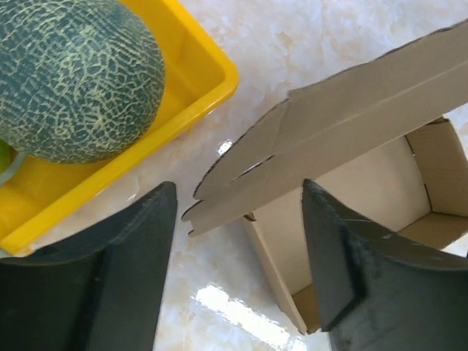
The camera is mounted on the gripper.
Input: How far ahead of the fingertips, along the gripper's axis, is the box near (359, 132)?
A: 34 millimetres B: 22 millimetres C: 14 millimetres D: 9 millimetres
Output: A
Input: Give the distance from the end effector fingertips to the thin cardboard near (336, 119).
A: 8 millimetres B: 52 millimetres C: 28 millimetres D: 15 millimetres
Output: B
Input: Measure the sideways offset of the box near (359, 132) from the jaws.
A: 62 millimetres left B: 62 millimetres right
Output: B
